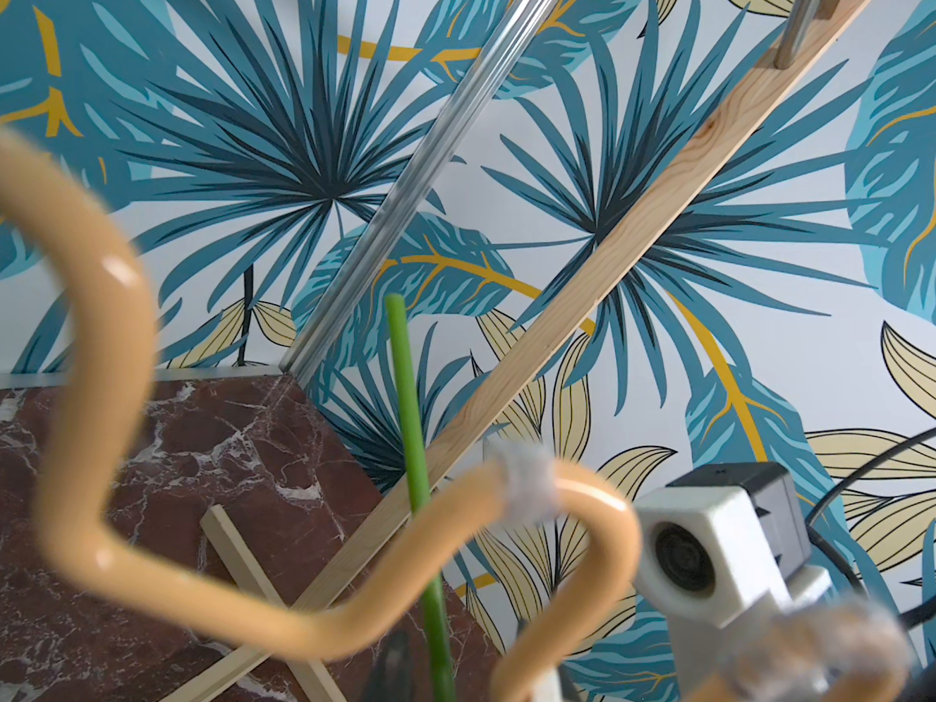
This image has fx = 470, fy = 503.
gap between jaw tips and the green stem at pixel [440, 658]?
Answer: around 0.005 m
